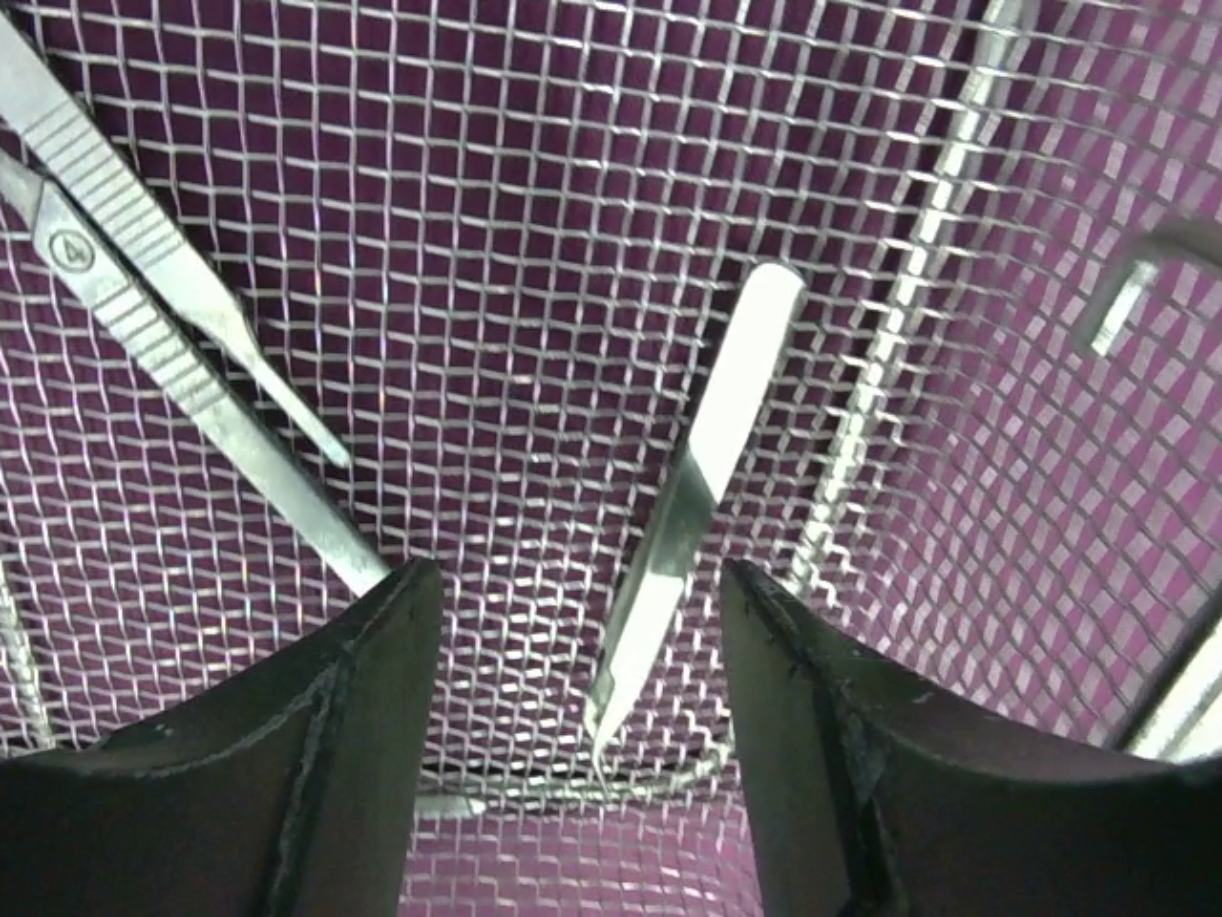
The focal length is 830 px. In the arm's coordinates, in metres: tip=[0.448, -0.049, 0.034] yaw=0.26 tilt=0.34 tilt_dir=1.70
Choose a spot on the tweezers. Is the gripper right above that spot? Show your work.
Tweezers: at (84, 148)
Where the gripper would land: (577, 544)
Offset right in the picture ≈ -0.068 m
Offset up in the picture ≈ 0.072 m
Picture right, in the arm's axes = (cos(yaw), sin(yaw)) = (cos(0.26), sin(0.26)) = (0.966, 0.257)
Picture up, in the arm's axes = (-sin(yaw), cos(yaw)) = (-0.257, 0.966)
Move = offset right × picture right + offset up × picture up = -0.068 × (0.966, 0.257) + 0.072 × (-0.257, 0.966) = (-0.084, 0.052) m
New position = tip + move = (0.448, -0.049) + (-0.084, 0.052) = (0.364, 0.003) m
Length of the move = √((-0.084)² + 0.052²) = 0.099 m
Lined up (within 0.02 m)? 0.099 ≥ 0.02, so no
